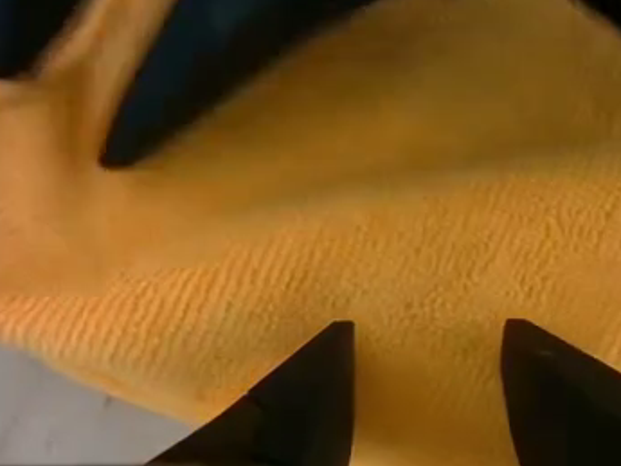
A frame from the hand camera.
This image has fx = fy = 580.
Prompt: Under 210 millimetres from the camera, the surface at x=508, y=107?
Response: yes

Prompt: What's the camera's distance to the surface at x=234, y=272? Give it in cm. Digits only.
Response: 11.2

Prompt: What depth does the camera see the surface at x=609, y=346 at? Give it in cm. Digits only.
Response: 10.6

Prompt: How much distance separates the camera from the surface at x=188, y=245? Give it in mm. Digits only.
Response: 116

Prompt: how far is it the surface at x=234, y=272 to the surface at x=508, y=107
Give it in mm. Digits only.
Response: 70

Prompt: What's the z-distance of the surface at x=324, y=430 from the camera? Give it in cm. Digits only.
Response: 8.0

